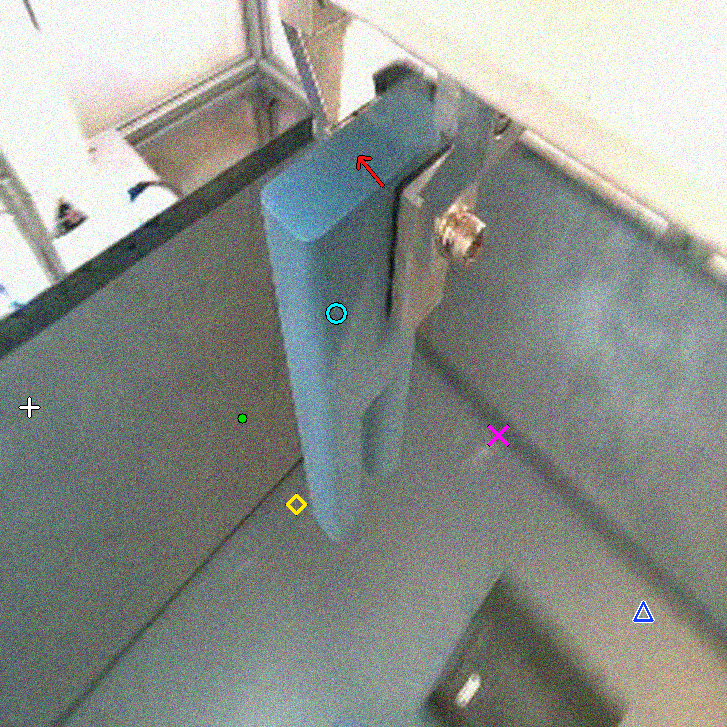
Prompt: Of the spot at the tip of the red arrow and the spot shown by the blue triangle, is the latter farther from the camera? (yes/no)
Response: Yes.

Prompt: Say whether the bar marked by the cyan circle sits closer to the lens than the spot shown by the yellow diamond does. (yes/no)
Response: Yes.

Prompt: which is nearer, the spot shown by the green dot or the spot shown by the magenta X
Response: The spot shown by the green dot.

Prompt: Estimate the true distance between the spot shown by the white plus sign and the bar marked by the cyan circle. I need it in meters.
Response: About 0.324 meters.

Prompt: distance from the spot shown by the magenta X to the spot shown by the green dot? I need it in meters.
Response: About 0.282 meters.

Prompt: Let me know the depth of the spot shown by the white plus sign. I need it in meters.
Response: About 0.341 meters.

